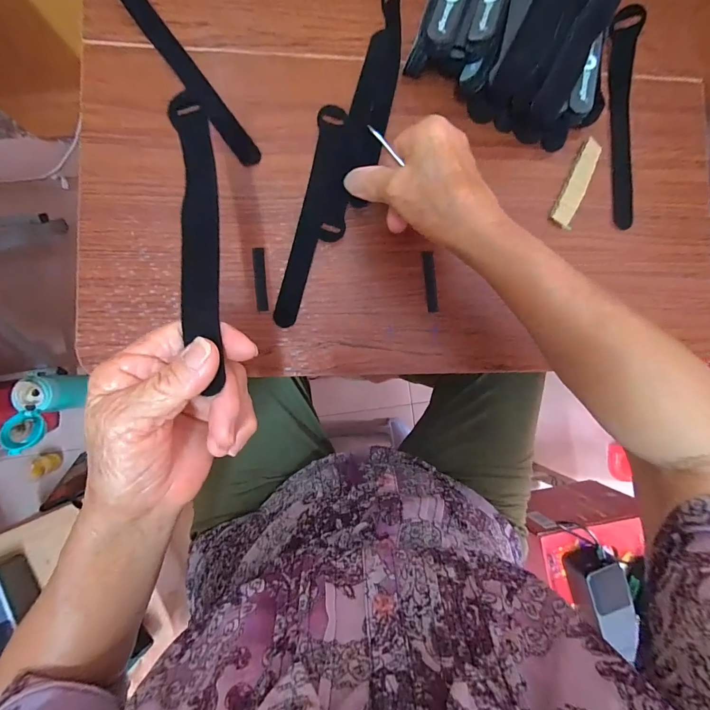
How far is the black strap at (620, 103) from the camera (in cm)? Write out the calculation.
Opposite edges: (628, 5), (616, 227)
Actual size: about 20.7 cm
Size in pixels = sqrt((628 - 616)^2 + (227 - 5)^2) = 222 px
Focal length: about 360 px
Distance = focal length * actual size / size in pixels = 360 * 20.7 / 222 = 33.6 cm
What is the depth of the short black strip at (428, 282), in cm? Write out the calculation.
Opposite edges: (426, 250), (433, 313)
Actual size: about 5.6 cm
Size in pixels = sqrt((433 - 426)^2 + (313 - 250)^2) = 63 px
Distance = focal length * actual size / size in pixels = 360 * 5.6 / 63 = 32.0 cm
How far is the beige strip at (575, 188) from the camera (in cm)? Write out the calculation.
Opposite edges: (595, 139), (557, 226)
Actual size: about 8.8 cm
Size in pixels = sqrt((595 - 557)^2 + (226 - 139)^2) = 95 px
Distance = focal length * actual size / size in pixels = 360 * 8.8 / 95 = 33.3 cm
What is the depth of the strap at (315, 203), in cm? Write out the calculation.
Opposite edges: (338, 106), (289, 327)
Actual size: about 19.9 cm
Size in pixels = sqrt((338 - 289)^2 + (327 - 106)^2) = 226 px
Distance = focal length * actual size / size in pixels = 360 * 19.9 / 226 = 31.7 cm
